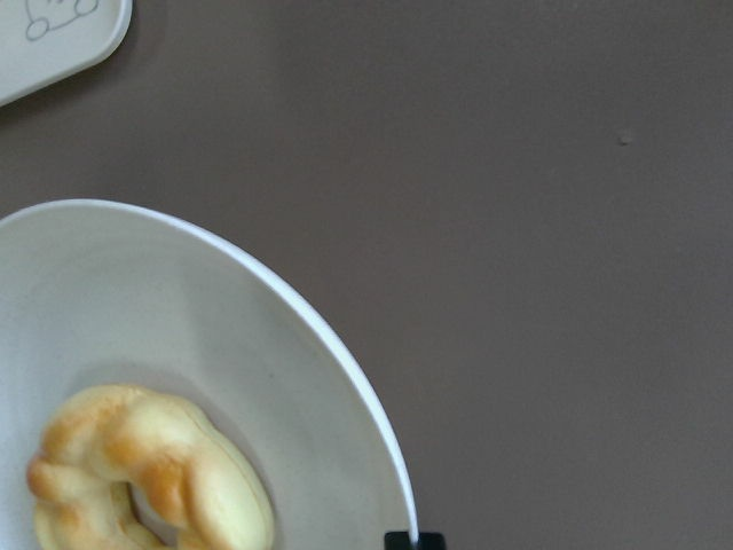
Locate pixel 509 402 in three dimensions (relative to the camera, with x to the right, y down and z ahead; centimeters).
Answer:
(7.0, 6.4, 26.3)

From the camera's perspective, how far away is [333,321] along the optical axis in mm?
288

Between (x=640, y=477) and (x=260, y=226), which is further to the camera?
(x=260, y=226)

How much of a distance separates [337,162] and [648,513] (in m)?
0.23

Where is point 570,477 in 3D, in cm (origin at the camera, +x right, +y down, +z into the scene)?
(9.8, 9.9, 25.6)

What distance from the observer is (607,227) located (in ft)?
0.81

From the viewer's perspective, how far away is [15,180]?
1.150 feet

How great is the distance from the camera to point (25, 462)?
8.45 inches

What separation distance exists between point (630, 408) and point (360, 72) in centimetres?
21.2

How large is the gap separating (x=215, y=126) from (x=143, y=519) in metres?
0.21

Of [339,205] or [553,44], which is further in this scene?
[339,205]

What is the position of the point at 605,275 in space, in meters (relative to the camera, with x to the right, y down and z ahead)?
(0.110, 0.001, 0.247)

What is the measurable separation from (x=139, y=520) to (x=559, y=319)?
0.660ft

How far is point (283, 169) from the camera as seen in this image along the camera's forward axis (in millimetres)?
293

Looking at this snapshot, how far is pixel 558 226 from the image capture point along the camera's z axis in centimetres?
25.2

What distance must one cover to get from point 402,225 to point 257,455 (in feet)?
0.44

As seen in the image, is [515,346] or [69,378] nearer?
[69,378]

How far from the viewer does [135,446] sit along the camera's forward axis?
18.4 centimetres

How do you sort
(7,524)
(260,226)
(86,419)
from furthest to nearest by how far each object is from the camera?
(260,226)
(7,524)
(86,419)

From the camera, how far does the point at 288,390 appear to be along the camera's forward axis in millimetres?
185

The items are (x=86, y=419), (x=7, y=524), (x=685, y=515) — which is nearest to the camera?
(x=86, y=419)

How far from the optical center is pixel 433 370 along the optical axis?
10.77 inches

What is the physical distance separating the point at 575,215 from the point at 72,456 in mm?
232
